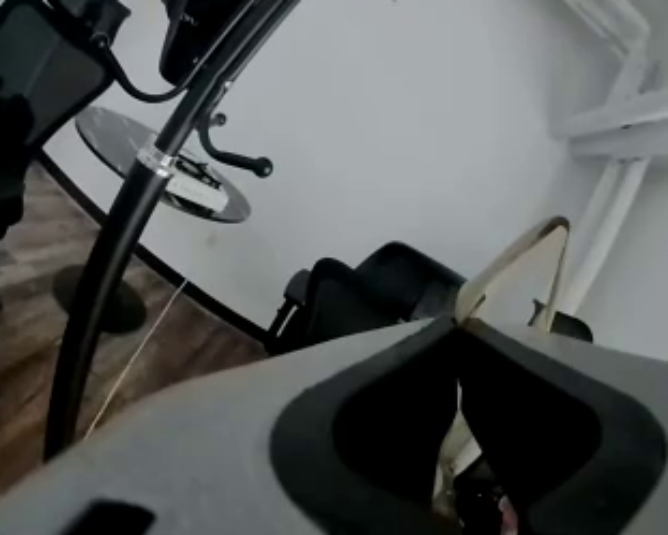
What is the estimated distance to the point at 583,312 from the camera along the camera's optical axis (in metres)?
1.322

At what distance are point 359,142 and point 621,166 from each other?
1.496m

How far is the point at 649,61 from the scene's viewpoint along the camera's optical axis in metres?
1.065

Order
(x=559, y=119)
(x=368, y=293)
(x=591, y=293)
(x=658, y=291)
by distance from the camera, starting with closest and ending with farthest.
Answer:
(x=368, y=293) → (x=658, y=291) → (x=591, y=293) → (x=559, y=119)

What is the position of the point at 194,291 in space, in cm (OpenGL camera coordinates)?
(-79.1, -15.5, -197.5)

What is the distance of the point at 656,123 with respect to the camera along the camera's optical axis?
34.99 inches

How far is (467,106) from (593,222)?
0.983 metres

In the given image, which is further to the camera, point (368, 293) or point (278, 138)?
point (278, 138)

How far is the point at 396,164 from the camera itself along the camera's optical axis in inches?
65.89

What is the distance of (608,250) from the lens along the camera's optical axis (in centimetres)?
123.8

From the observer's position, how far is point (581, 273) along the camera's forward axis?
131.6 cm

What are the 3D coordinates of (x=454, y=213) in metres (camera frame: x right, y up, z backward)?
(0.653, 0.279, -1.706)

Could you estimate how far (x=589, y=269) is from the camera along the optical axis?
1.287 meters

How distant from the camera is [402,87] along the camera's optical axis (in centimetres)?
157.0

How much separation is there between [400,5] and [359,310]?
1.744 meters

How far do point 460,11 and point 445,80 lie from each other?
1.598 feet

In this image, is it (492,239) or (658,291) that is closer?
(658,291)

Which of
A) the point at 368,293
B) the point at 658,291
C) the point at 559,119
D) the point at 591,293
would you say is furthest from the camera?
the point at 559,119

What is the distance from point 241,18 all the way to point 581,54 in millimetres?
2226

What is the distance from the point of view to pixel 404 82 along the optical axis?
1563mm

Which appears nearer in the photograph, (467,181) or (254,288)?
(467,181)

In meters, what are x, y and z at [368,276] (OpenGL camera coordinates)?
(0.083, -0.022, -0.827)

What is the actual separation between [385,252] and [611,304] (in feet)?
3.928
